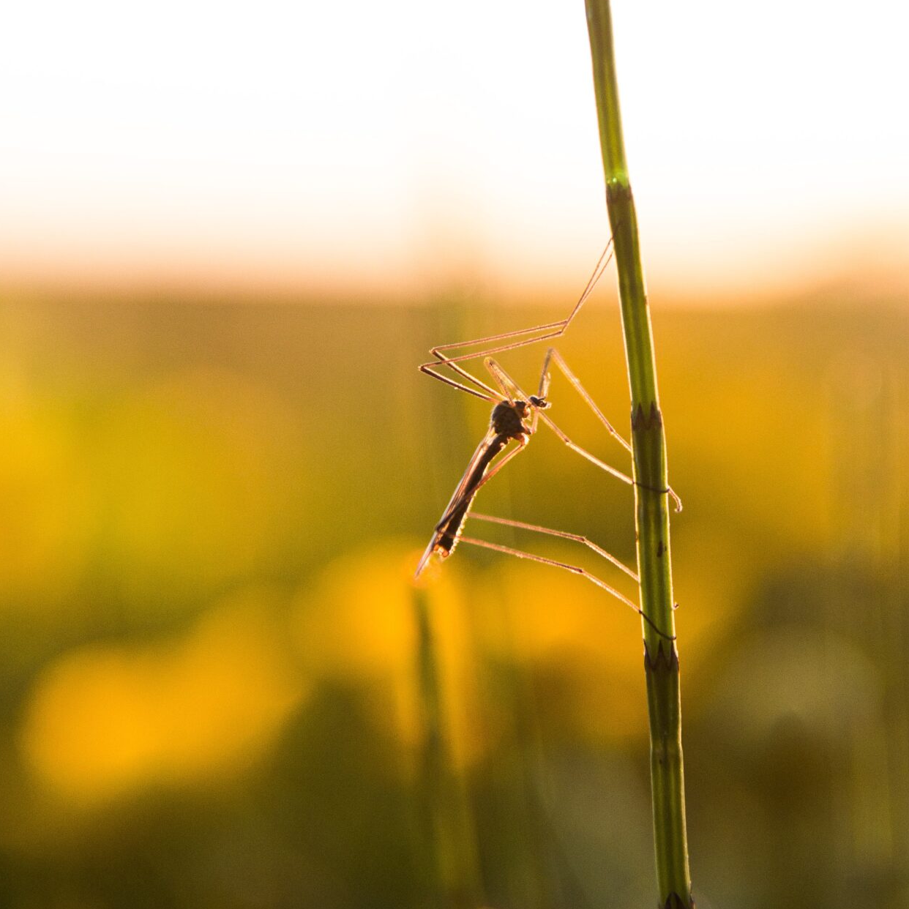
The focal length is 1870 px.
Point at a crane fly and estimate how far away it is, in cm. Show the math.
Location: (517, 436)
Edge pixels: (517, 331), (521, 556)
Apparent span = √((521 - 517)² + (556 - 331)²) = 225 px
Physical span ≈ 1.9 cm
Depth = focal length · physical span / apparent span = 1870 · 1.9 / 225 = 15.8 cm
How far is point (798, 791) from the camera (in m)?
0.201
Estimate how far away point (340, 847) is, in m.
0.229
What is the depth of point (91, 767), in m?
0.223
